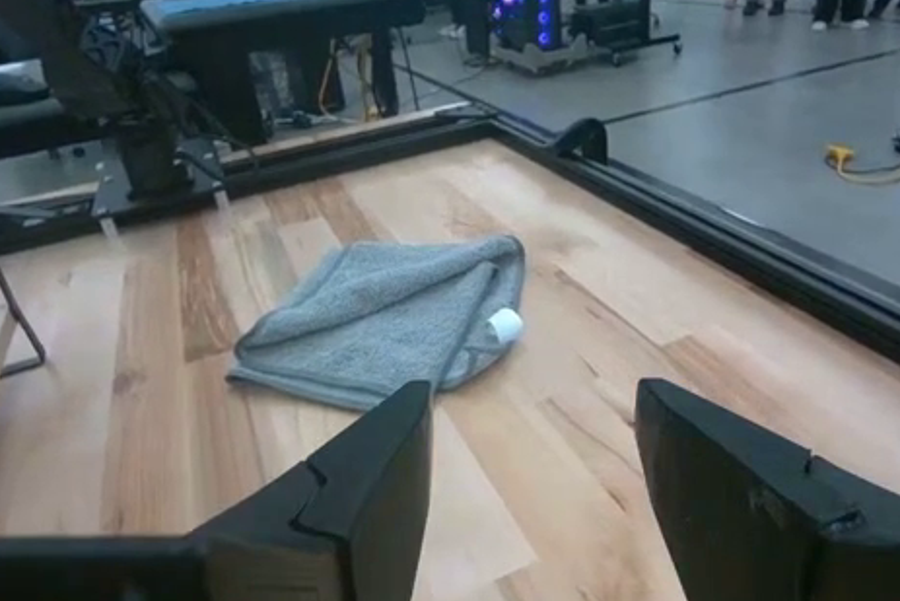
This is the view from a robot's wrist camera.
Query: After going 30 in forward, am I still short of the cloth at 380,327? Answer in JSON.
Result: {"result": false}
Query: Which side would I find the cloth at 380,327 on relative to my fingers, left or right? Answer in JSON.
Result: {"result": "left"}
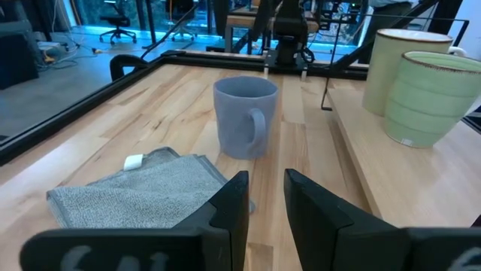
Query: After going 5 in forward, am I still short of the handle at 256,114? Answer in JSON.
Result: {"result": true}
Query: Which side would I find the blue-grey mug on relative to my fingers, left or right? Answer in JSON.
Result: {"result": "left"}
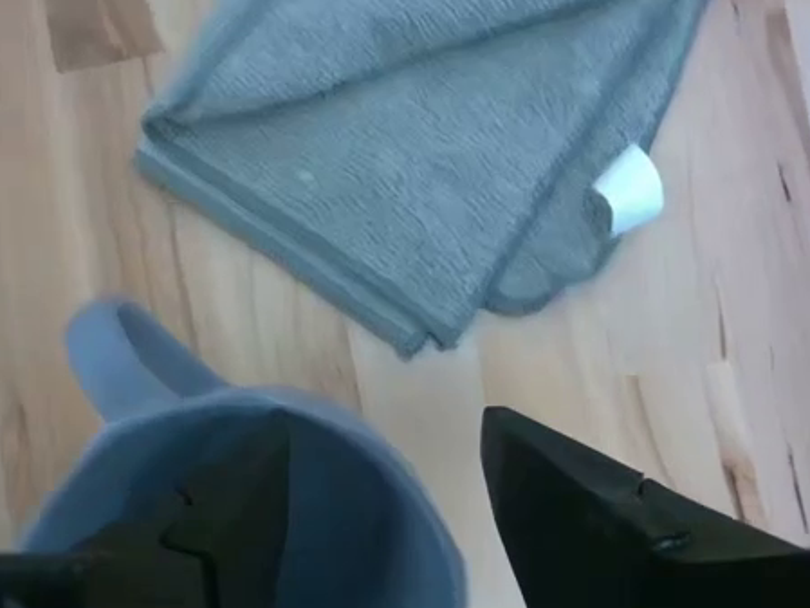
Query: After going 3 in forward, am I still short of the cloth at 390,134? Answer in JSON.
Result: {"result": true}
